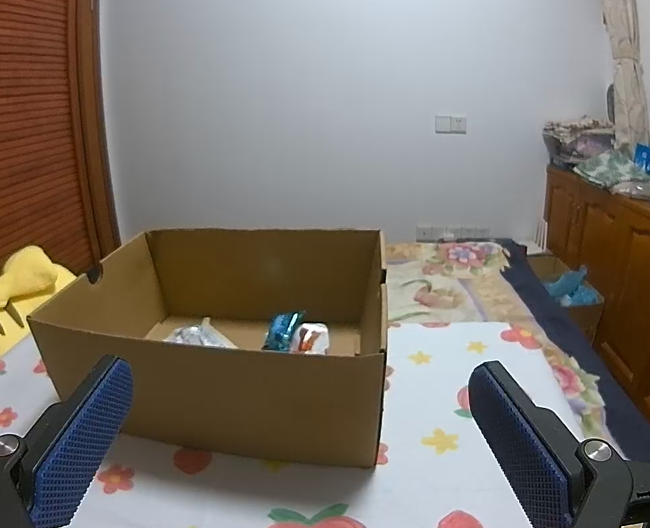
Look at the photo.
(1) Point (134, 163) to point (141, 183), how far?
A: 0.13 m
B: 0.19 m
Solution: A
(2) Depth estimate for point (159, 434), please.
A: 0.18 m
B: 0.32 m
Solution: B
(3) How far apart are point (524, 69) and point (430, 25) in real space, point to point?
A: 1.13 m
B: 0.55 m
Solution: B
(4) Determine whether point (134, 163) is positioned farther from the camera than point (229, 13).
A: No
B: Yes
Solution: B
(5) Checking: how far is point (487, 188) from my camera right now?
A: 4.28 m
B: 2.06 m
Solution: B
